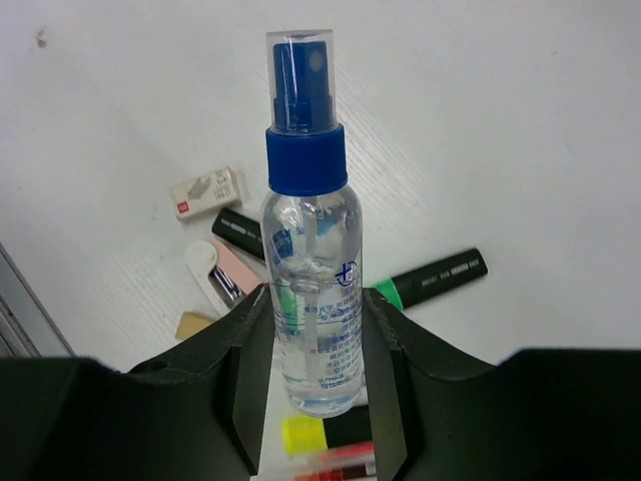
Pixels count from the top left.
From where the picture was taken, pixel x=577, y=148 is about 0.32 metres away.
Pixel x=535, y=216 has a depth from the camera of 0.32 metres.
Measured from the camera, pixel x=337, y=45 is 0.35 metres away.
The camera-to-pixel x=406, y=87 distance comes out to 0.34 metres.
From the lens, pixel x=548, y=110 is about 0.33 metres away.
